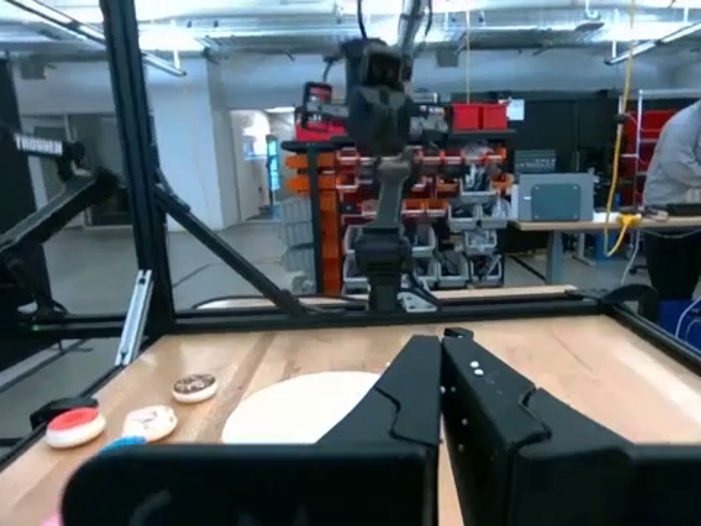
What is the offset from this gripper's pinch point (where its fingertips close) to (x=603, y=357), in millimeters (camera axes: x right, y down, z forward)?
(305, 102, 472)

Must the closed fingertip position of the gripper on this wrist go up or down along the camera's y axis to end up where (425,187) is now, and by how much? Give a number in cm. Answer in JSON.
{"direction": "up", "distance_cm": 37.9}

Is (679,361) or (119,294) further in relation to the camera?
(119,294)

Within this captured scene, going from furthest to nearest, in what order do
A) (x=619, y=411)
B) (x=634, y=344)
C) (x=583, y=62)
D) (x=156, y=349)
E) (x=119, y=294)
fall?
(x=583, y=62)
(x=119, y=294)
(x=156, y=349)
(x=634, y=344)
(x=619, y=411)

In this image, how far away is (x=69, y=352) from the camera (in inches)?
124.67

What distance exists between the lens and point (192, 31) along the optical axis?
15.574 ft

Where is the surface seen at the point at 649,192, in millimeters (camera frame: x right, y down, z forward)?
(1609, -383, 2410)

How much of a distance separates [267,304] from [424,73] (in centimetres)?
443.7

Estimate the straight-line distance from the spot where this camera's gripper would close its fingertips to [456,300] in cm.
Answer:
71.3

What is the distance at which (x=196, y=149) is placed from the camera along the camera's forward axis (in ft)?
16.601

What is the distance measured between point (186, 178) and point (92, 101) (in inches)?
43.79

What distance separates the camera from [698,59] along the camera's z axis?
447.0cm

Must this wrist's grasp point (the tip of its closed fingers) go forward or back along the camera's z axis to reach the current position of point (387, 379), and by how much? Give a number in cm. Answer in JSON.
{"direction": "back", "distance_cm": 3.1}

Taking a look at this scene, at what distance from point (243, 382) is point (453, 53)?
4794mm

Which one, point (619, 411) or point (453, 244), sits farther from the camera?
point (453, 244)

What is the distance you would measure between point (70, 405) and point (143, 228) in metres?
0.282

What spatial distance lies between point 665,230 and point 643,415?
2.250 meters

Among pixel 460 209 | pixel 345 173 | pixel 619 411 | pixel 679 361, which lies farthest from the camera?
pixel 345 173

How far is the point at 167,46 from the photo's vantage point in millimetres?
4802

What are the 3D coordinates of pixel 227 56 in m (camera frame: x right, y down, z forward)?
(-1.251, -2.119, 4.990)

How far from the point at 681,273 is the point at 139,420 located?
276.3 cm

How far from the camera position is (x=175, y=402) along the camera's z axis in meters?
0.552

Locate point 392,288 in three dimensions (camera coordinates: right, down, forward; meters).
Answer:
(0.069, 0.041, 0.761)

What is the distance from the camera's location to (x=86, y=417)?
1.638 feet

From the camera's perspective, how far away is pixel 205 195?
5.085m

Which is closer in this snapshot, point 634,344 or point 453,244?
point 634,344

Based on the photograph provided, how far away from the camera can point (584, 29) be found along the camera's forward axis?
443.0cm
